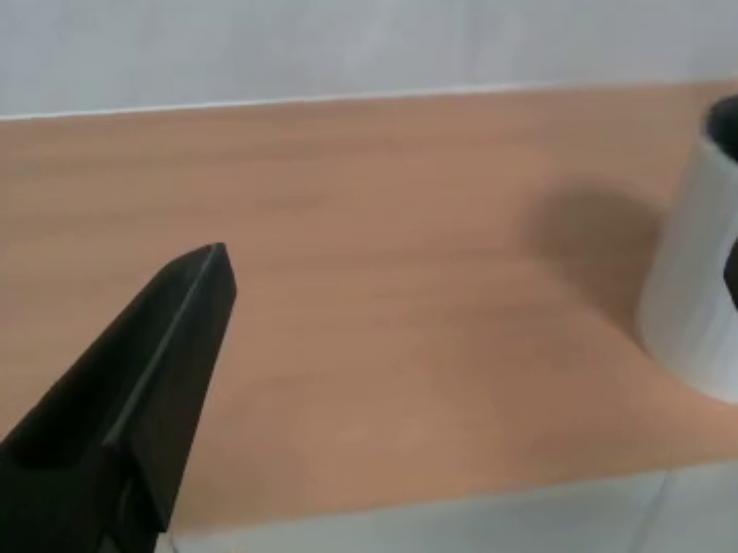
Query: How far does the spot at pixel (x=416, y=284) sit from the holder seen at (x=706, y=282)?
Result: approximately 248 millimetres
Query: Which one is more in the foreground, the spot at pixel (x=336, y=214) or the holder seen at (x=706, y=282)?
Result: the holder seen at (x=706, y=282)
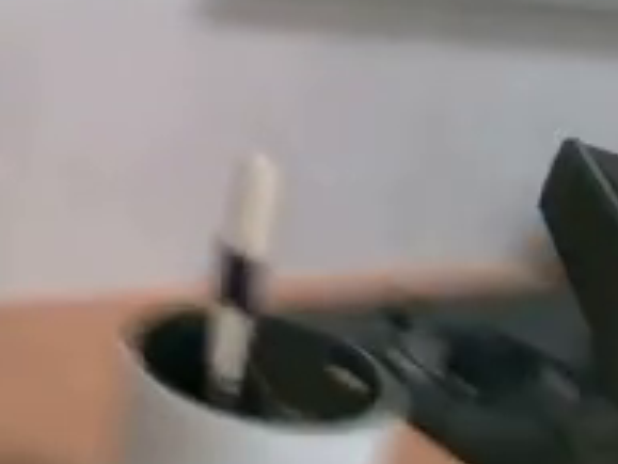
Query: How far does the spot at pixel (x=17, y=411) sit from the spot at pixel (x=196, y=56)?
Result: approximately 416 millimetres
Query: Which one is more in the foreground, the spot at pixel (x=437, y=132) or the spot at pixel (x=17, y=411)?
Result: the spot at pixel (x=17, y=411)
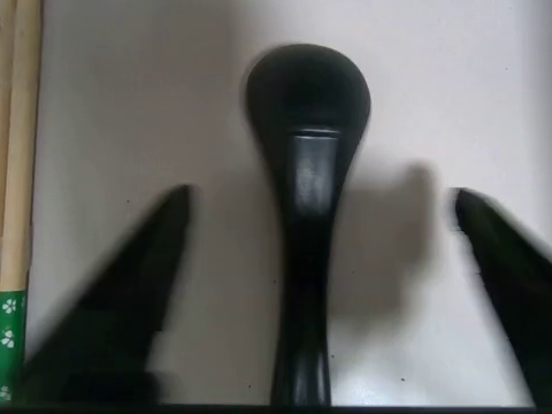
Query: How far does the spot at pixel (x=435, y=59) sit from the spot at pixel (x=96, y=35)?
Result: approximately 142 millimetres
